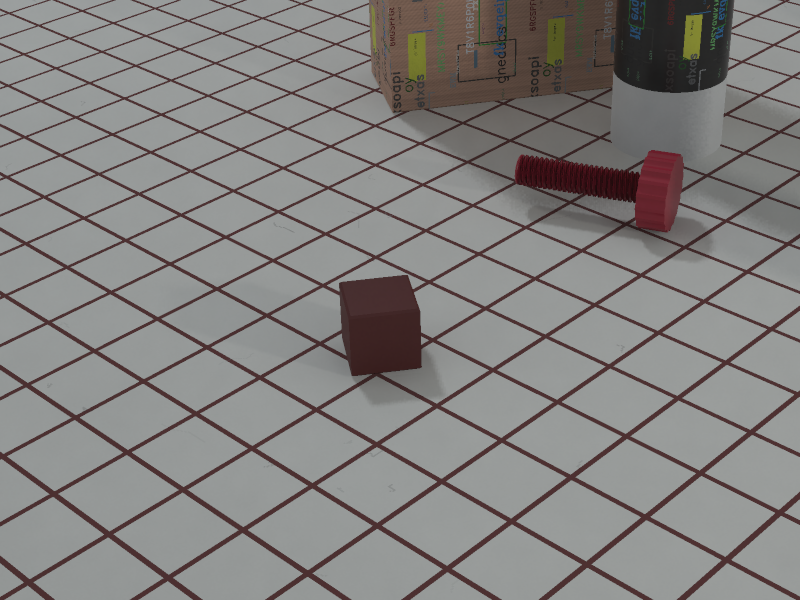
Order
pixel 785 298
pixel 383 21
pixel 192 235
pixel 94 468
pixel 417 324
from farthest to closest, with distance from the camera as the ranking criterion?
pixel 383 21, pixel 192 235, pixel 785 298, pixel 417 324, pixel 94 468

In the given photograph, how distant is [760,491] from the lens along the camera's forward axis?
0.565m

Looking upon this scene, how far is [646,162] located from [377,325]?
0.576ft

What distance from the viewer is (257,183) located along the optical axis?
0.792 metres

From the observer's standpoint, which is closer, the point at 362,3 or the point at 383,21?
the point at 383,21

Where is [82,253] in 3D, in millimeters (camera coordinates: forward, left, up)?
(733, 155, 23)

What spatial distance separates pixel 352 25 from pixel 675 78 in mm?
276

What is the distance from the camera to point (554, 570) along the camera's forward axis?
531 millimetres

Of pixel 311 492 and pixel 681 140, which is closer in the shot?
pixel 311 492

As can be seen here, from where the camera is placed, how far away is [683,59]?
76.8 cm

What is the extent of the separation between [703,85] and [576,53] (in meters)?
0.108

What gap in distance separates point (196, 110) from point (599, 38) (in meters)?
0.236

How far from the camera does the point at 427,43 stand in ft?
2.769

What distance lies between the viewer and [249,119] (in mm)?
860

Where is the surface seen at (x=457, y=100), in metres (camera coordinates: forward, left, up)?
(0.866, -0.033, 0.115)

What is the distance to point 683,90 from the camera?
777 millimetres

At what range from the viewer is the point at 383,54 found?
0.864m

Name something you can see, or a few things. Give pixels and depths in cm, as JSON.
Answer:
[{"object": "bolt", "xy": [640, 189], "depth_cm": 71.6}]
